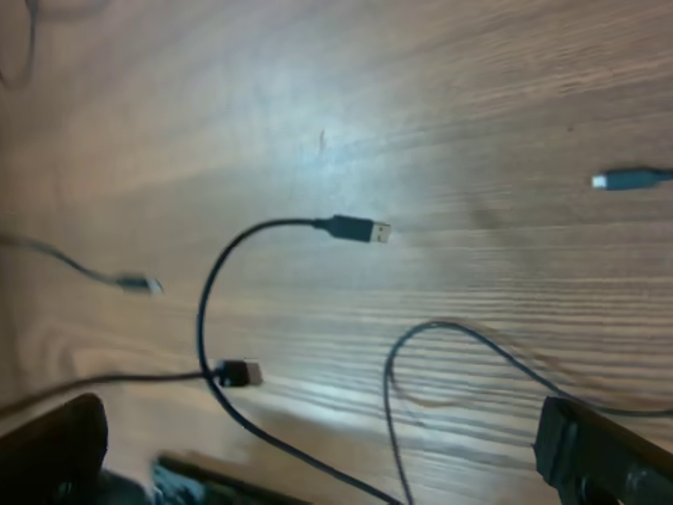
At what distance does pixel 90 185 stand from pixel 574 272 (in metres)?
0.578

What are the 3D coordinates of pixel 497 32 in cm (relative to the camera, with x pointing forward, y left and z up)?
(30.5, -10.8, 14.7)

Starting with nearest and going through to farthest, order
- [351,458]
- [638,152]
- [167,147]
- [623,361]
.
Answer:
[638,152] < [623,361] < [351,458] < [167,147]

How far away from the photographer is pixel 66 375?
72.2 cm

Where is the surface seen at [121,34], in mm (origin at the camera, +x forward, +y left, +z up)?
(517, 249, 252)

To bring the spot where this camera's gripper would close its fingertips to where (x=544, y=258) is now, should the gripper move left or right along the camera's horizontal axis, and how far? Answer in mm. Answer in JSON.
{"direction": "right", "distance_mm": 143}

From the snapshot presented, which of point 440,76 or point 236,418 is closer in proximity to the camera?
point 440,76

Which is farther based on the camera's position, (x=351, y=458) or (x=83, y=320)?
(x=83, y=320)

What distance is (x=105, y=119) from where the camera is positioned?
1.825 feet

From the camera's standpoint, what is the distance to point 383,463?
1.347 feet

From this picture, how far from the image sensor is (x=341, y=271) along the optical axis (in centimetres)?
40.3

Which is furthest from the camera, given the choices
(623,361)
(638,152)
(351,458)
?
(351,458)

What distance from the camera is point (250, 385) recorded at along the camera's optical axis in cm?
48.9

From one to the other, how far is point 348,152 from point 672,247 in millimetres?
233

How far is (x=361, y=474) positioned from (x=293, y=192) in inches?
10.67

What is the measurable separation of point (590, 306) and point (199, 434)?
1.506 feet

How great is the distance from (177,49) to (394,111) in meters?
0.264

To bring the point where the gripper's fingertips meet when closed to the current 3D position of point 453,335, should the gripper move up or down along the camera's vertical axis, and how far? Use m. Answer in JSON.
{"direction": "down", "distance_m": 0.030}

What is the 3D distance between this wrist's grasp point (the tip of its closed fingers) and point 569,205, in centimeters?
26.3

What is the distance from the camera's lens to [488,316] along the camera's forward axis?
33.8cm

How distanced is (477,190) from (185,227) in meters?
0.323

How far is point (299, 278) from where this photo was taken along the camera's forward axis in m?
0.430

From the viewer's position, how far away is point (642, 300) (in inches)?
11.19

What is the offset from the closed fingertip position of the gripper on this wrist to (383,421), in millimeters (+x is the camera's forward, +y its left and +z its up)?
(308, -43, -115)

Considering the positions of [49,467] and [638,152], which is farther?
[638,152]

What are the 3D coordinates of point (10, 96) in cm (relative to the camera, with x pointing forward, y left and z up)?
(68.1, 50.0, 23.9)

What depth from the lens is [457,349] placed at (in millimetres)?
355
